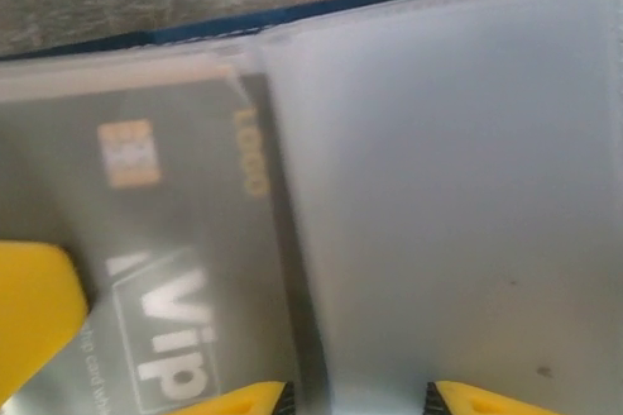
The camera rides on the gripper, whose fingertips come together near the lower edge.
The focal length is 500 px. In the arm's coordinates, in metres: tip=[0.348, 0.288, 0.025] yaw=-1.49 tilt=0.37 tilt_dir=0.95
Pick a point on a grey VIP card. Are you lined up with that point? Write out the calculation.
Grey VIP card: at (167, 285)
Going straight down, the gripper lands at: (363, 401)
Error right in the image ~ -0.039 m
Error up in the image ~ 0.020 m
Image right, in the arm's axes = (cos(yaw), sin(yaw)) = (cos(-1.49), sin(-1.49)) = (0.081, -0.997)
Image up, in the arm's axes = (-sin(yaw), cos(yaw)) = (0.997, 0.081)
Move = error right * image right + error up * image up = -0.039 * (0.081, -0.997) + 0.020 * (0.997, 0.081) = (0.017, 0.041) m
Target = tip + move = (0.348, 0.288) + (0.017, 0.041) = (0.365, 0.329) m
Distance to move = sqrt(0.017**2 + 0.041**2) = 0.044 m
Lined up (within 0.02 m)? 0.044 >= 0.02, so no
